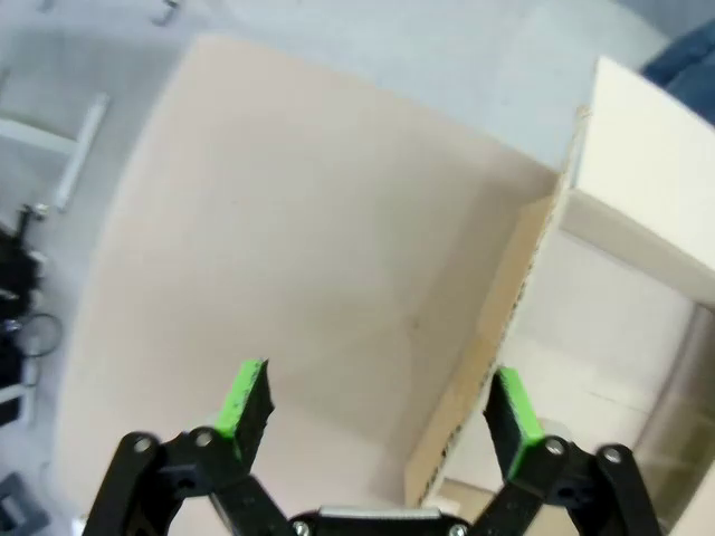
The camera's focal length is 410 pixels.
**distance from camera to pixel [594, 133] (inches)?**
Roughly 8 in.

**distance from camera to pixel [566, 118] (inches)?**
Roughly 42 in.

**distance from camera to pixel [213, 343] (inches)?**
Roughly 14 in.

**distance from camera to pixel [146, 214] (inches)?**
Roughly 14 in.

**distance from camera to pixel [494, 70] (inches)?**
Roughly 42 in.

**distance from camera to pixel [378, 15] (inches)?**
Roughly 44 in.

